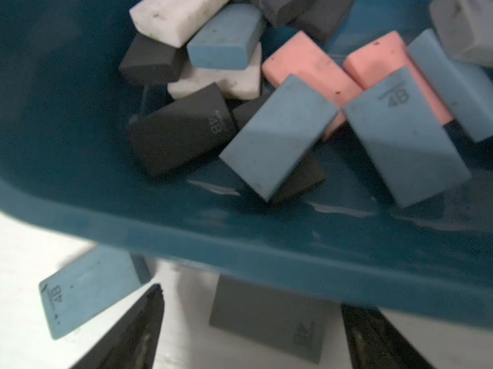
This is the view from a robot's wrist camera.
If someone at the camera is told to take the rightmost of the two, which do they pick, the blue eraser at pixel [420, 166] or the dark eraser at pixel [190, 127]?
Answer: The blue eraser
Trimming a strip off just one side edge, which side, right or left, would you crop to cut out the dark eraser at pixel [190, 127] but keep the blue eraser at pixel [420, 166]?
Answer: Left
